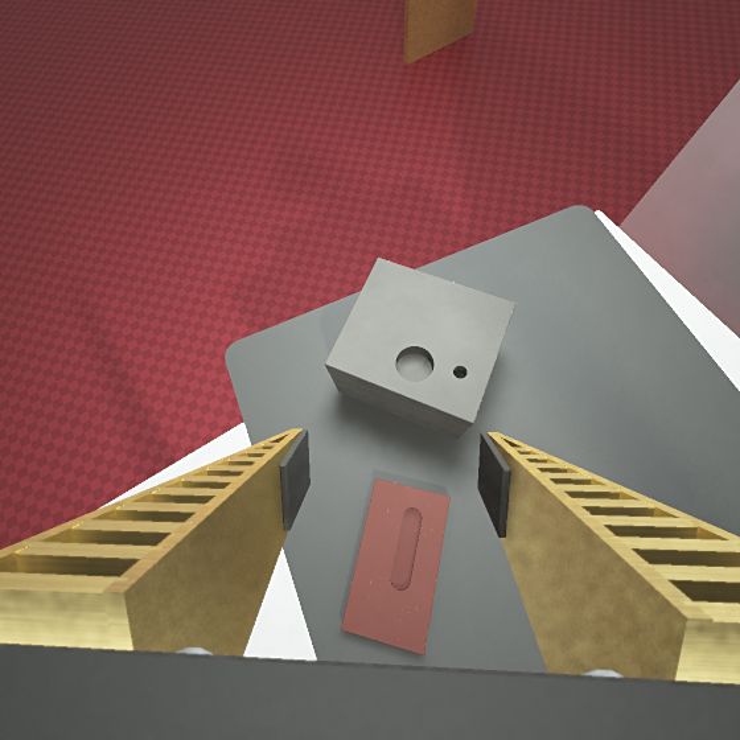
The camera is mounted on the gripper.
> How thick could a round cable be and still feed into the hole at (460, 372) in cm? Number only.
1.0
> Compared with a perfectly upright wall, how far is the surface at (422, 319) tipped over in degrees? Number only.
90
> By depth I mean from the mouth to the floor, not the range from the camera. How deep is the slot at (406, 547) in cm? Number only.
0.4
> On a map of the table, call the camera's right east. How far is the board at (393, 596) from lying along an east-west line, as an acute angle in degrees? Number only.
76
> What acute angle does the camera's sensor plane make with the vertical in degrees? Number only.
70
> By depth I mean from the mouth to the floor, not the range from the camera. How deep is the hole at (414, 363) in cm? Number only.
1.5
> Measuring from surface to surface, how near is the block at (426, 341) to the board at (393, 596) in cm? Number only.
4.9
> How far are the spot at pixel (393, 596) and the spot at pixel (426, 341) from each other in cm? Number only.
19.9
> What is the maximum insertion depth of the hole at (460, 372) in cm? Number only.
1.3
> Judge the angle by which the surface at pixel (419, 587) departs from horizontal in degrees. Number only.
0
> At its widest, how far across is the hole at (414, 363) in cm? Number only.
2.9
